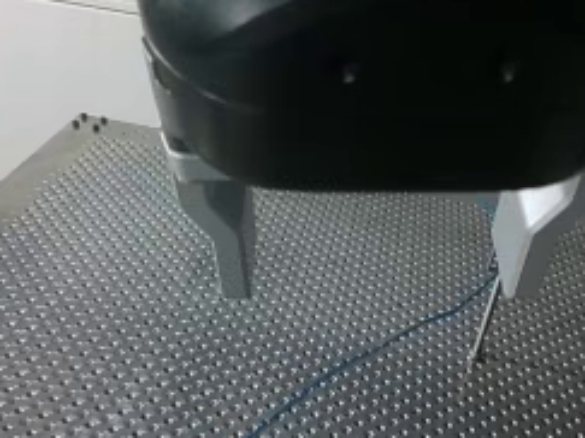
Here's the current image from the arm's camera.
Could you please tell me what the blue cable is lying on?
The metal surface with rows of holes
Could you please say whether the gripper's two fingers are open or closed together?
The gripper's two fingers are open, with a wide gap between them.
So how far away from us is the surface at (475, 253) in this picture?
Roughly 90.8 cm from the viewpoint.
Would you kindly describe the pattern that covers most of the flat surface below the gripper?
Regular rows of small dots or holes
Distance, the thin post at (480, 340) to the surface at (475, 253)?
About 20.5 cm, straight-line.
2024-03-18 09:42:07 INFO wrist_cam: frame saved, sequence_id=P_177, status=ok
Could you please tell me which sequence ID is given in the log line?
P_177
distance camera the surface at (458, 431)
Roughly 63.8 cm from the viewpoint.
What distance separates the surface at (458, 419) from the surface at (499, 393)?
That's roughly 6.1 cm.
